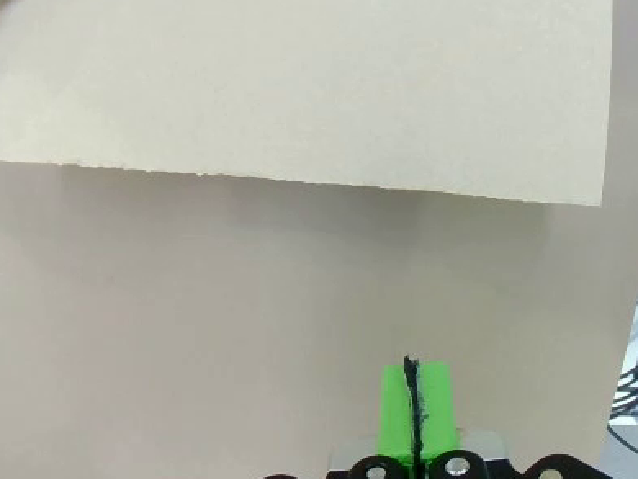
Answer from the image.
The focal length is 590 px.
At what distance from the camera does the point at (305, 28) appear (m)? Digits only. 0.278
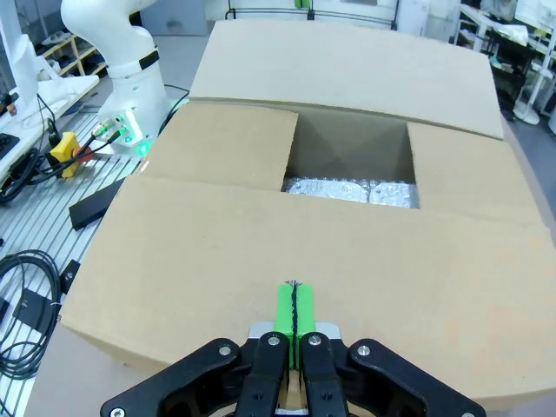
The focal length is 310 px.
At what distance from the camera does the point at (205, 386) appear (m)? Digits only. 0.088
